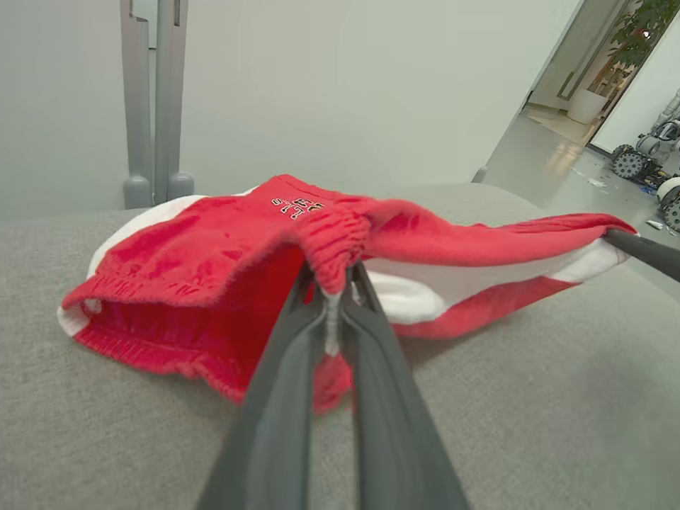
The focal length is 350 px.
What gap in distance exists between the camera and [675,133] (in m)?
2.94

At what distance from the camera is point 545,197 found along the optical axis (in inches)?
81.65

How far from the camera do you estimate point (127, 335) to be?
7.30 inches

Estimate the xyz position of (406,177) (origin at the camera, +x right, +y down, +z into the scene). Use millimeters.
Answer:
(174, -205, 917)

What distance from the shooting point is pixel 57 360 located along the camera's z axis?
0.17 metres

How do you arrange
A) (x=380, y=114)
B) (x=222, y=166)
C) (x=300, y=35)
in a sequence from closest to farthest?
1. (x=300, y=35)
2. (x=222, y=166)
3. (x=380, y=114)

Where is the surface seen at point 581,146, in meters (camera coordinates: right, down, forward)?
(2.464, -1.111, 3.561)

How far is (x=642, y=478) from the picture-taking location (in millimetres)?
235

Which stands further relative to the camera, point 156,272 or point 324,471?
point 156,272

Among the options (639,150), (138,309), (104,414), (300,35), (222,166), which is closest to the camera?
(104,414)

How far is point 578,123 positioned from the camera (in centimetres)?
416.2

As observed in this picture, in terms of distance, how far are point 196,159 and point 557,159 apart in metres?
3.15

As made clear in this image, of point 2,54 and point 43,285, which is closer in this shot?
point 43,285

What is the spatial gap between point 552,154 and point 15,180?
3453 mm

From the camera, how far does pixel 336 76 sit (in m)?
0.61

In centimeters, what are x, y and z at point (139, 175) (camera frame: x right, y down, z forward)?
(-31.9, -12.7, 52.7)

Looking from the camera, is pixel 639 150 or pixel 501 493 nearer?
pixel 501 493

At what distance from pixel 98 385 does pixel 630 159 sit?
3939mm

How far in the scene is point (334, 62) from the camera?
0.59 metres

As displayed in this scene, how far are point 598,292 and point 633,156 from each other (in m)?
3.48

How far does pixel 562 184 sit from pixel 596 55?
9.110 feet

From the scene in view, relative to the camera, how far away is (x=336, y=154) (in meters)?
0.73

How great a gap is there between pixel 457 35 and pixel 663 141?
11.283 ft
